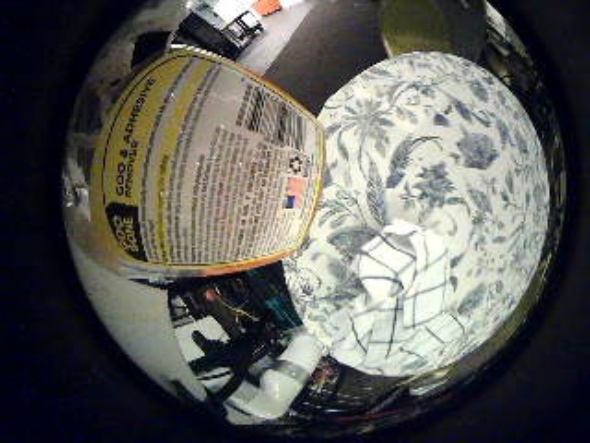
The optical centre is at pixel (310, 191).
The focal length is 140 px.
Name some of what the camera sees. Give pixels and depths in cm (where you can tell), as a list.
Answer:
- spray bottle (209,163)
- blue-and-white floral cover (461,139)
- dark check (401,285): 12.1 cm

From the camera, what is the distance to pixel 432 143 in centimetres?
19.7

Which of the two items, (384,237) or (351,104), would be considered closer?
(384,237)

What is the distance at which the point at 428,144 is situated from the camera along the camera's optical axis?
20.0cm

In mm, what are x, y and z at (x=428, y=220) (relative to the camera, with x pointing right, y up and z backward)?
(190, -59, -184)

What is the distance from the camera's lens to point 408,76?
0.719 feet

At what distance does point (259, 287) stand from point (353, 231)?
361mm

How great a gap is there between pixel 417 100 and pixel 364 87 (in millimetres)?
118

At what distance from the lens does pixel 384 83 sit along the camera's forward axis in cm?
23.7

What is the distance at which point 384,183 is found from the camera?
0.221 m

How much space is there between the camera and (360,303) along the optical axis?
150mm

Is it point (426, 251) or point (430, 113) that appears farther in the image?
point (430, 113)

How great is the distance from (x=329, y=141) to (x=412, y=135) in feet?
0.523

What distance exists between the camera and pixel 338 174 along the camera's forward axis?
0.833 ft

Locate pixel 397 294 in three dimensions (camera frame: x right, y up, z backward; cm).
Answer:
(10.1, -13.3, -12.3)

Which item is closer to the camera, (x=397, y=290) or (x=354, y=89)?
(x=397, y=290)

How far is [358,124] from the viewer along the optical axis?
0.250 metres
